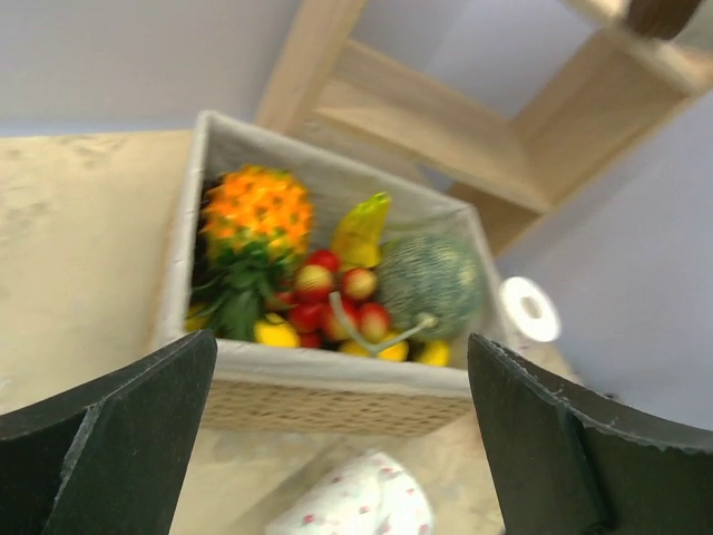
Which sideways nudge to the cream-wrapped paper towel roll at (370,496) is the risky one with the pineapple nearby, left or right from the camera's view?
left
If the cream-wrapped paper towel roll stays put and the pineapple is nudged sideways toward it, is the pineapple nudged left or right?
right
